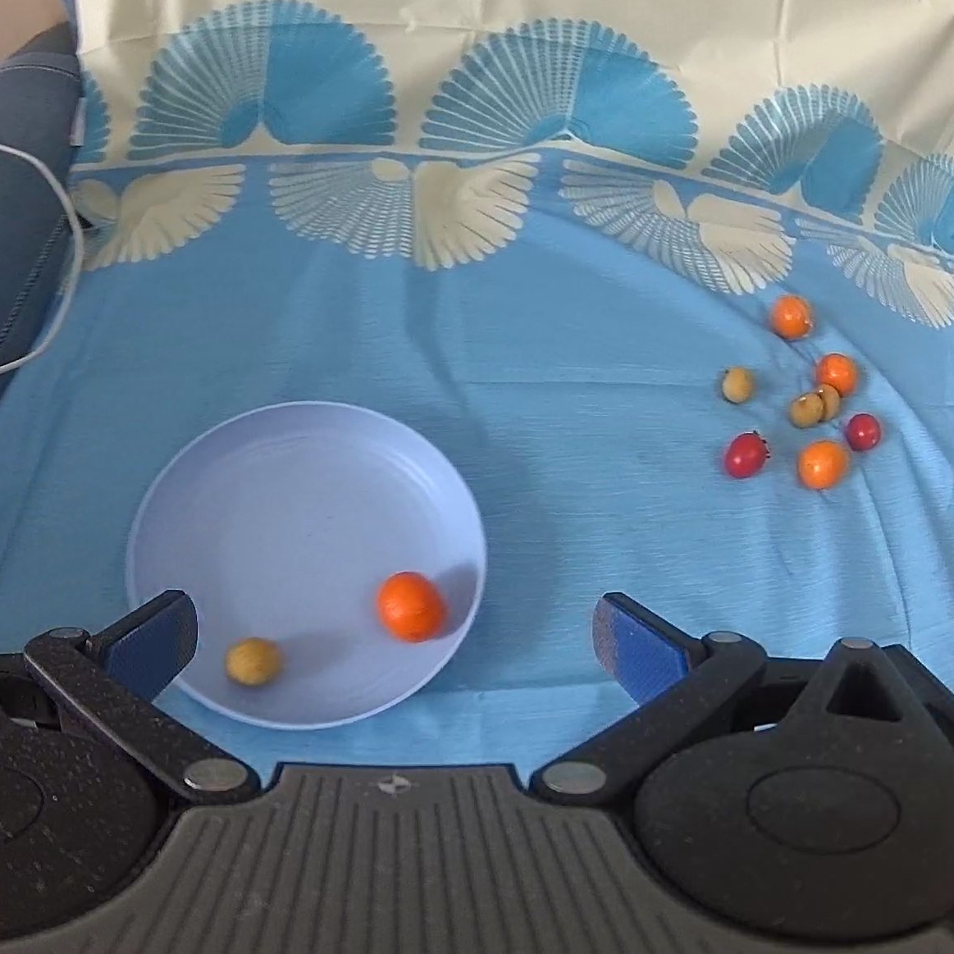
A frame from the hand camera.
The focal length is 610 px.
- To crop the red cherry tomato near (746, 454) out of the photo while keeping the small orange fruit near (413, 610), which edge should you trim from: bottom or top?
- Top
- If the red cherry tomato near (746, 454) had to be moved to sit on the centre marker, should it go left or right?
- Left
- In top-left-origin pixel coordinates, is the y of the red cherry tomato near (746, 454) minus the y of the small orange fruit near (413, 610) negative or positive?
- Negative
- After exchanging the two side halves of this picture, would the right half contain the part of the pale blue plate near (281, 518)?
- Yes
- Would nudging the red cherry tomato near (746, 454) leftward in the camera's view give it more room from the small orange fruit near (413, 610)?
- No
